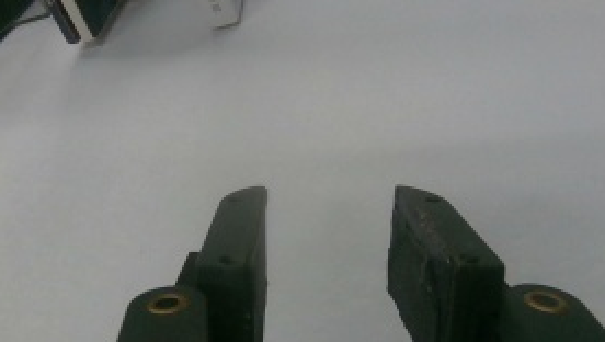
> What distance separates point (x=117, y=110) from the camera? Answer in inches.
About 10 in.
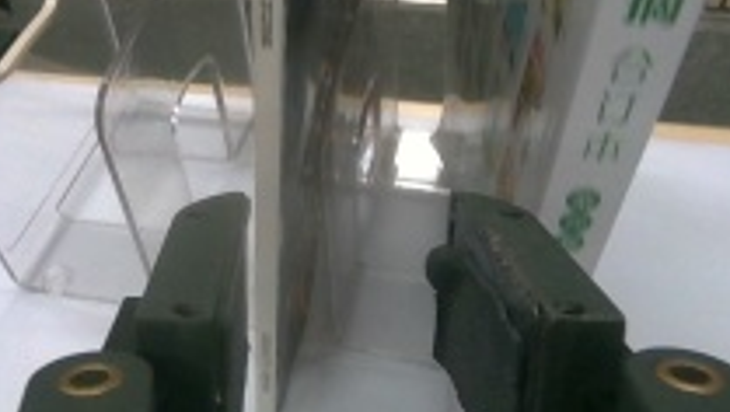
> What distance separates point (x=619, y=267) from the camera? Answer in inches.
About 14 in.
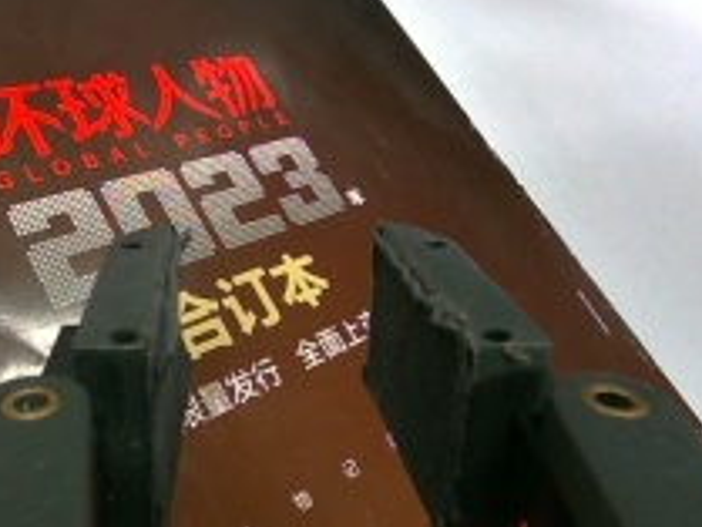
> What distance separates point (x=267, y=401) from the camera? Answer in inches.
About 5 in.
